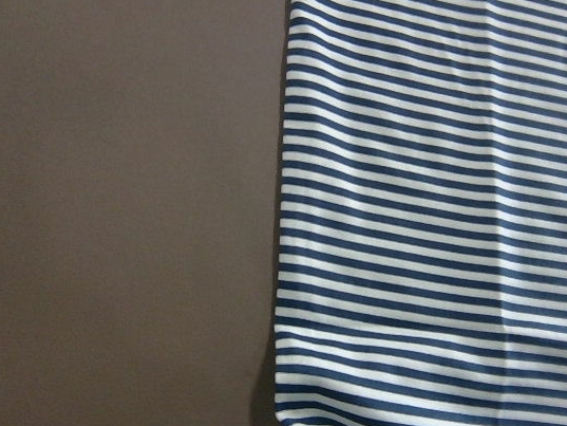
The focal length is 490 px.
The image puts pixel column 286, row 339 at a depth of 17.4 centimetres.
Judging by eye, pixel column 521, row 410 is 18.3 centimetres from the camera.
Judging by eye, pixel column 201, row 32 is 19.0 centimetres from the camera.
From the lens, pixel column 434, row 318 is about 18.6 centimetres away.
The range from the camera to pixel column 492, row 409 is 18.1 centimetres.
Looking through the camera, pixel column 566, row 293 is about 19.7 centimetres away.
